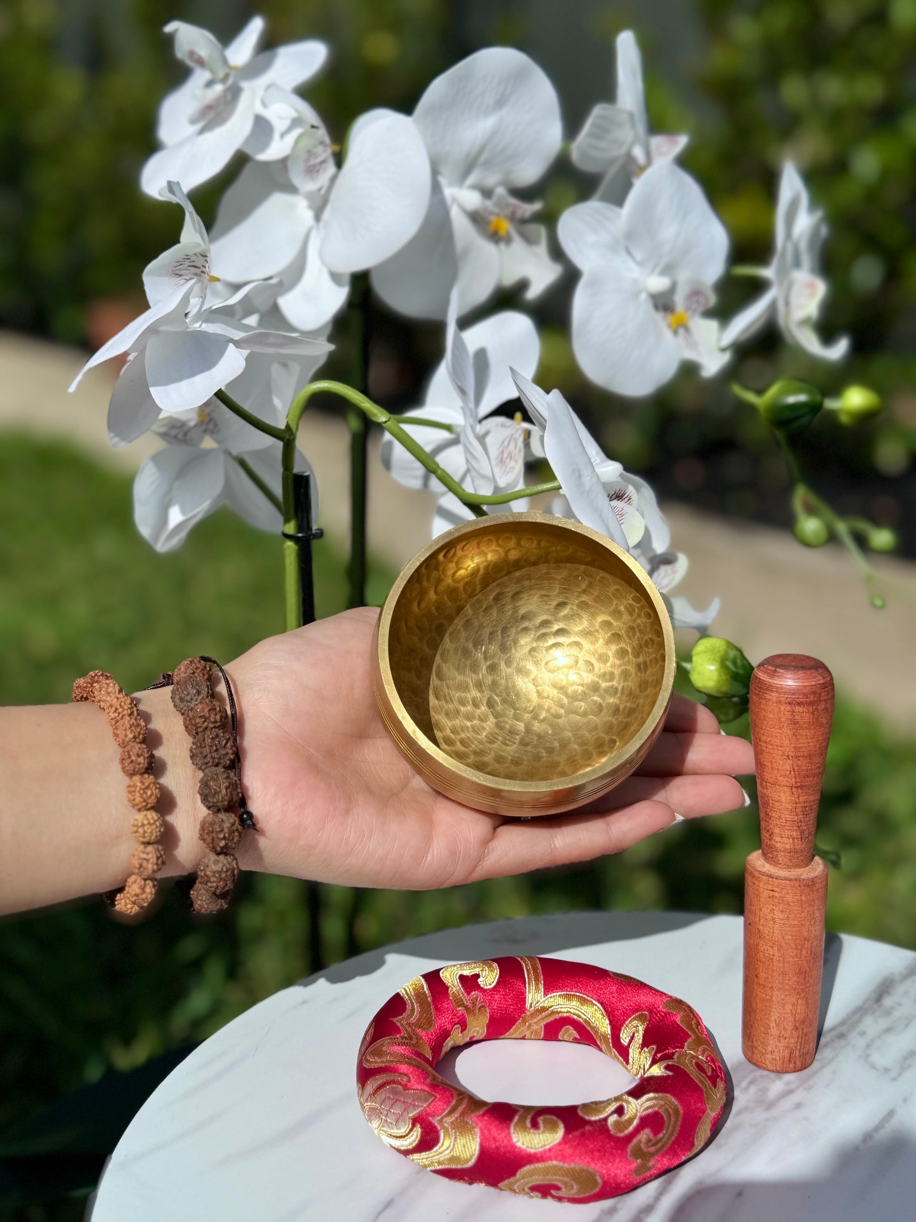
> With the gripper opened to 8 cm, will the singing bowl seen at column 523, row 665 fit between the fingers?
No
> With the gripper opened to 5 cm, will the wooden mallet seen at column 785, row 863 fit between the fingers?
Yes
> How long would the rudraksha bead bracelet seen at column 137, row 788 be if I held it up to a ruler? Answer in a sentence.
A ruler laid along the rudraksha bead bracelet seen at column 137, row 788 would read about 7.5 cm.
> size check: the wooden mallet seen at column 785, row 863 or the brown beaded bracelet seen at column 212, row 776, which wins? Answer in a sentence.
If the wooden mallet seen at column 785, row 863 and the brown beaded bracelet seen at column 212, row 776 were placed side by side, the bigger would be the wooden mallet.
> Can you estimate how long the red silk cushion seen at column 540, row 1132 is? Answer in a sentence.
The length of the red silk cushion seen at column 540, row 1132 is about 10.6 cm.
